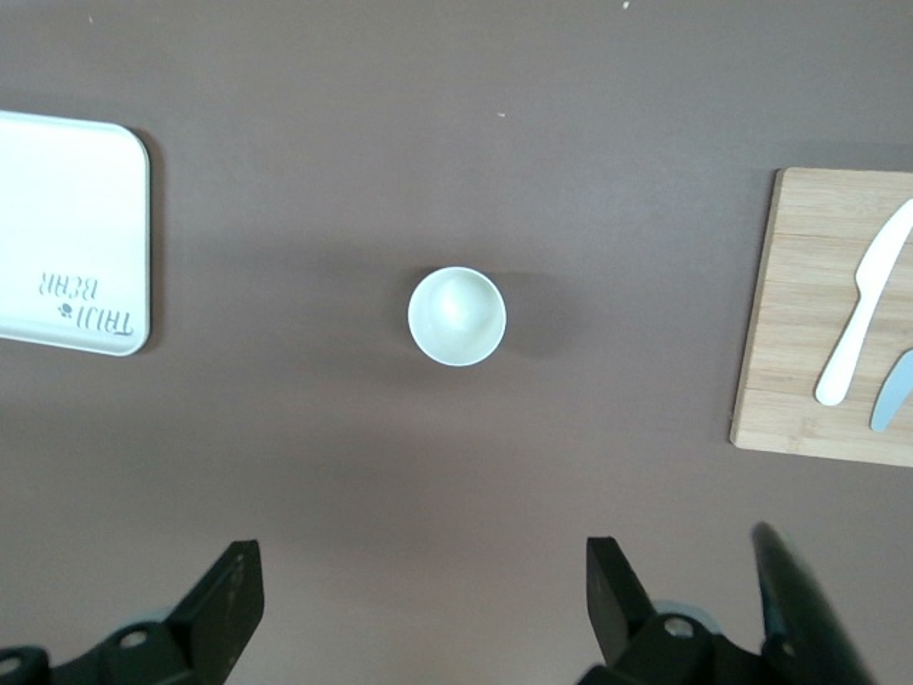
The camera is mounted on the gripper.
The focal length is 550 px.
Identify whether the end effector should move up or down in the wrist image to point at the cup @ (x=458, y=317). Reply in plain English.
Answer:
Direction: up.
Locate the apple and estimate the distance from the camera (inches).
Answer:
I don't see the apple anywhere in the frame.
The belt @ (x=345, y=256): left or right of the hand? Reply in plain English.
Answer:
I don't see the belt anywhere in the frame.
